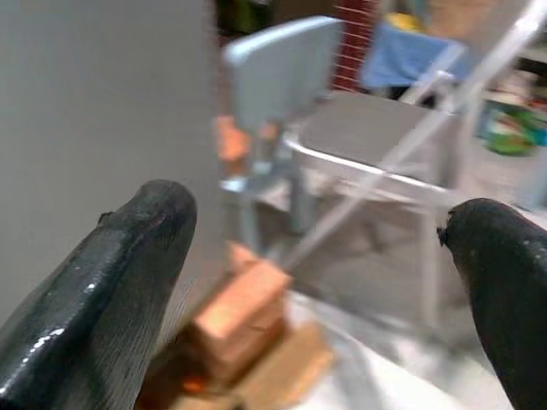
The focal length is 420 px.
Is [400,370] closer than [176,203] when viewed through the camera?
No

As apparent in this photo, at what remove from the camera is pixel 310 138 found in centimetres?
92.4

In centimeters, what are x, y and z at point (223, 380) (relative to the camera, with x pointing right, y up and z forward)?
(-10.2, -35.7, 86.4)

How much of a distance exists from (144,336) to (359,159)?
0.828m

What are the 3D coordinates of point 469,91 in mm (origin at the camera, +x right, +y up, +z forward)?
(326, 190, 683)

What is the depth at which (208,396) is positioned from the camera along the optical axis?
2.885 ft

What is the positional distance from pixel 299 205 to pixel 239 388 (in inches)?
21.52

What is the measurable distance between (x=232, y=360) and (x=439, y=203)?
51.4 cm

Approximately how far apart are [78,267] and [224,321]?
30.41 inches

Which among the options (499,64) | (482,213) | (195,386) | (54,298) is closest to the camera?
(54,298)

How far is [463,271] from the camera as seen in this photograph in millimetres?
97

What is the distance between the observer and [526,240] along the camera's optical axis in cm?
7.4

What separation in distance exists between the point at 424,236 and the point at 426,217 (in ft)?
0.152

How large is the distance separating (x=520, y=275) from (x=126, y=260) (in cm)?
6.7

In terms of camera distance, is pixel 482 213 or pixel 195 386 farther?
pixel 195 386

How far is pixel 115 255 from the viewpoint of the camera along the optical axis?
68 millimetres

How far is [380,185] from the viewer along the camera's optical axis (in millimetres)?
851

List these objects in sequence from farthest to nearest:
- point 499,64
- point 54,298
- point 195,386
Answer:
point 195,386
point 499,64
point 54,298

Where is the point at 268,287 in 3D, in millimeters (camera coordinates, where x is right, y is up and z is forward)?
(-10, -171, 869)

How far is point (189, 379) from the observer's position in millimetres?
902

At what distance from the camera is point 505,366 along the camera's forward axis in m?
0.079

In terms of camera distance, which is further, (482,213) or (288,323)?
(288,323)

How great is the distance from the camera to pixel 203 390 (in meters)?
0.888
